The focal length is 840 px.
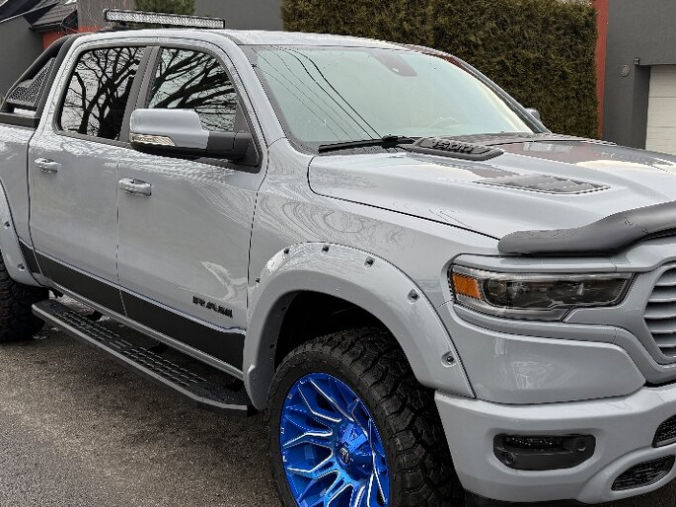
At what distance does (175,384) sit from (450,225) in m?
1.69

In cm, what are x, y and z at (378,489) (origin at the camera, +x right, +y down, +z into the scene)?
(14, 79, 282)

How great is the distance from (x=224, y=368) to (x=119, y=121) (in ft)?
4.79

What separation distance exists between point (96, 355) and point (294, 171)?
2.99m

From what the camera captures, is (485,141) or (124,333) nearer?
(485,141)

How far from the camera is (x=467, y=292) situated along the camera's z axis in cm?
241

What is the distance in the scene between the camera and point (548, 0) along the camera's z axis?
1410cm

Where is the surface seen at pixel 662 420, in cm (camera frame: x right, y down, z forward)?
(96, 49, 241)

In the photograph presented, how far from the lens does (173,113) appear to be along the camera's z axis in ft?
10.5

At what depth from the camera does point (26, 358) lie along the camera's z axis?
5533mm

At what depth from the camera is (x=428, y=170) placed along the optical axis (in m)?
2.90

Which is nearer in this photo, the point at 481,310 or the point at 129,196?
the point at 481,310

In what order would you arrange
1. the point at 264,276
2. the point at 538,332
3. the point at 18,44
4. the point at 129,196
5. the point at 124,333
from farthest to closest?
1. the point at 18,44
2. the point at 124,333
3. the point at 129,196
4. the point at 264,276
5. the point at 538,332

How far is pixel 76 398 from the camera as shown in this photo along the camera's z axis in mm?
4824

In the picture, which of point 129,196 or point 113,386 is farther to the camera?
point 113,386

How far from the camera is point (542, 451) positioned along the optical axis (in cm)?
239

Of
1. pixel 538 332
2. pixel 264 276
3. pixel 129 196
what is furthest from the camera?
pixel 129 196

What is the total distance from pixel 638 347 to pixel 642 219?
38 cm

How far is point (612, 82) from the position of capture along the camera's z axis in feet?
50.7

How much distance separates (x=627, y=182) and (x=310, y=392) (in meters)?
1.33

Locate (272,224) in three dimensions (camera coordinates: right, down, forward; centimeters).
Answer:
(-24, -11, 312)

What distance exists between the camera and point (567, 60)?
575 inches

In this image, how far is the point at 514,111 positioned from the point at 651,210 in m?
1.86
